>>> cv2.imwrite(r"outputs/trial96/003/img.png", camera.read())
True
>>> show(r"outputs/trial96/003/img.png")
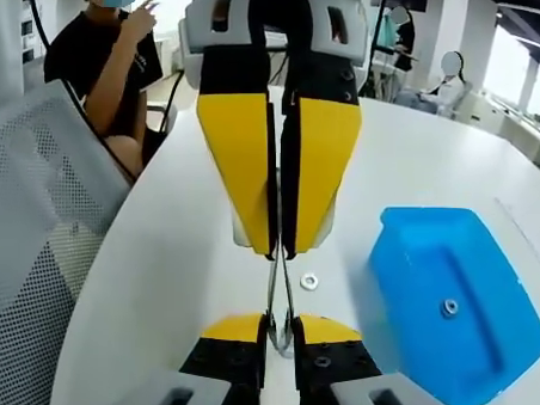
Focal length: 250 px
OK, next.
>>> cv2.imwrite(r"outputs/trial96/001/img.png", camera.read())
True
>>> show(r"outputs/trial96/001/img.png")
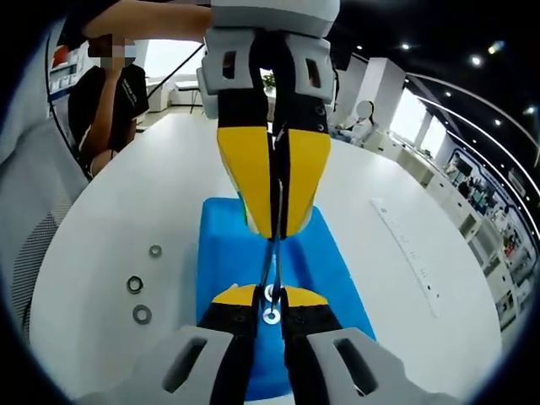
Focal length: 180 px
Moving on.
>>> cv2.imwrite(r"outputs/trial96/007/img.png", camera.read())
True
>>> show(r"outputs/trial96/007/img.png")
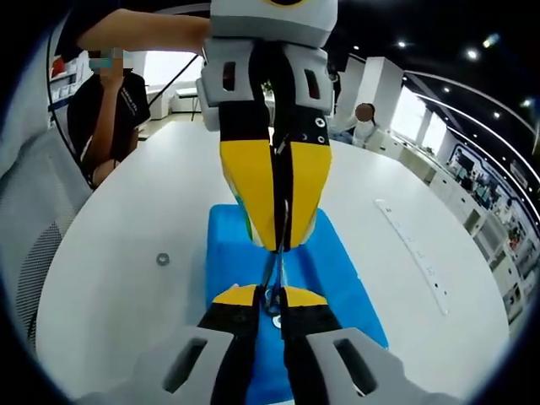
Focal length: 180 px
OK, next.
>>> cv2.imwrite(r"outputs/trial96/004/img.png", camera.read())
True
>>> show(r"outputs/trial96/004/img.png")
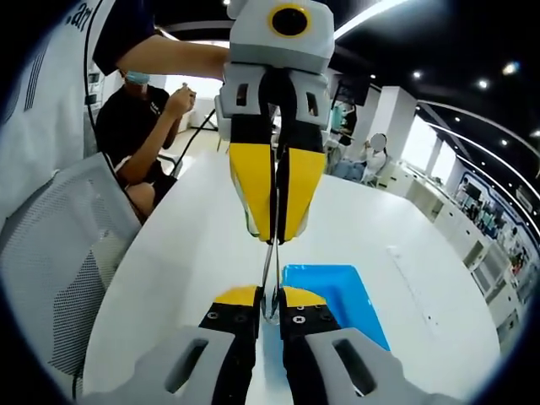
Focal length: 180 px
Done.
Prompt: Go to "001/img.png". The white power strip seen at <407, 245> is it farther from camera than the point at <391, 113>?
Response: no

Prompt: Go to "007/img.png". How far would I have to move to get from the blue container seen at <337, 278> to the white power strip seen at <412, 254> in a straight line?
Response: approx. 21.7 cm

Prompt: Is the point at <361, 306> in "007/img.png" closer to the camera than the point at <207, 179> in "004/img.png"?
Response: yes

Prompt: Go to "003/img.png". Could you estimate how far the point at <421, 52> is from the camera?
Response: approx. 320.7 cm

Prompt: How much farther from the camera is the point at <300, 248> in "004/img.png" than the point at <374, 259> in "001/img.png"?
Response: 11.3 cm

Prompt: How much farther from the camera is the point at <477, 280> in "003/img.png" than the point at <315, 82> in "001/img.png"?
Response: 9.8 cm

